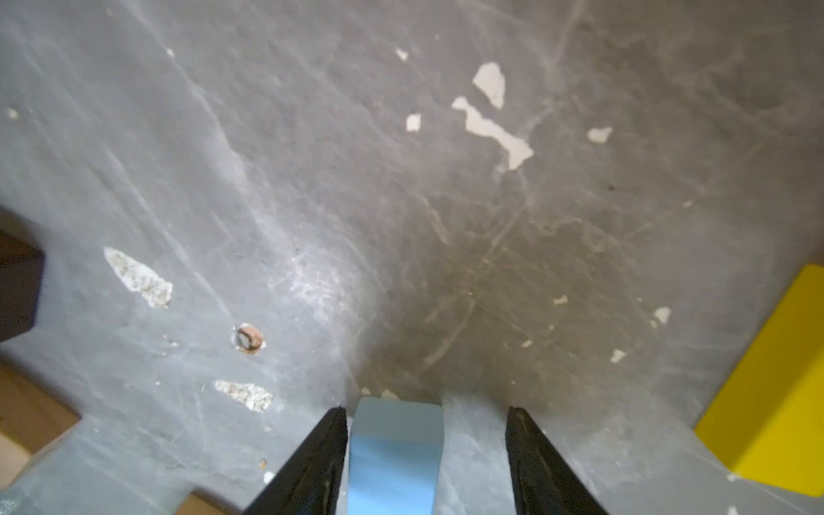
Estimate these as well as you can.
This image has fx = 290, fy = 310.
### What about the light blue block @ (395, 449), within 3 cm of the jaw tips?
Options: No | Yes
Yes

